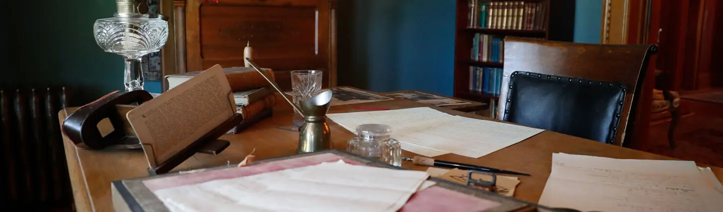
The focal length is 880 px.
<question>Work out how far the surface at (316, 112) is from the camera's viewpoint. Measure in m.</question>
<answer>2.13</answer>
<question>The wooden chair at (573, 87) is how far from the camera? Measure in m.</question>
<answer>2.74</answer>
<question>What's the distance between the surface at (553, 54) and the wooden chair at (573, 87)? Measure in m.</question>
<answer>0.18</answer>
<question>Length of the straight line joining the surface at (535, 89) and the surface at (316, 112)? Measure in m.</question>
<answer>1.00</answer>
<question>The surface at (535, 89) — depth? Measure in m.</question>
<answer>2.86</answer>
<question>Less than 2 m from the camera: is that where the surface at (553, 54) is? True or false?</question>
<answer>False.</answer>
